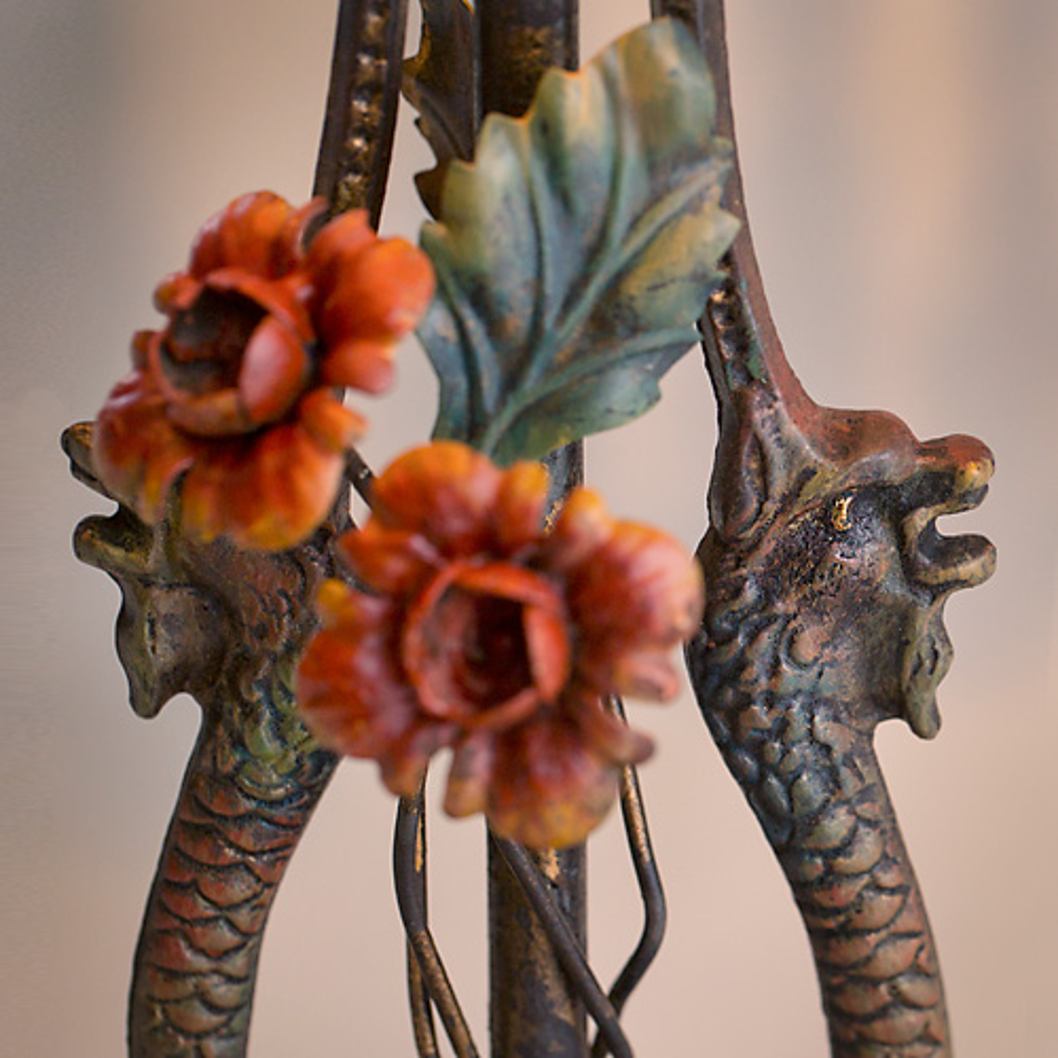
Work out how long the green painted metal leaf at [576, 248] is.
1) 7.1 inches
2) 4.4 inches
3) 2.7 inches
3) 2.7 inches
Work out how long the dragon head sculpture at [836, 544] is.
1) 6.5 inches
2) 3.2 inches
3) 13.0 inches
2) 3.2 inches
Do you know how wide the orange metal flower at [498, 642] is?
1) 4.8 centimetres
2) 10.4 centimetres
1) 4.8 centimetres
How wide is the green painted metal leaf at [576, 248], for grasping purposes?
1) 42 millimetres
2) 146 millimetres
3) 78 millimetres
1) 42 millimetres
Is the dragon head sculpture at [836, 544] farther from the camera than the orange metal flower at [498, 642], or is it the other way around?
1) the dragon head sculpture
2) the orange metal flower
1) the dragon head sculpture
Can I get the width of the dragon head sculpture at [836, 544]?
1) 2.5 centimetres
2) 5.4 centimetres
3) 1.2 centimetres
2) 5.4 centimetres
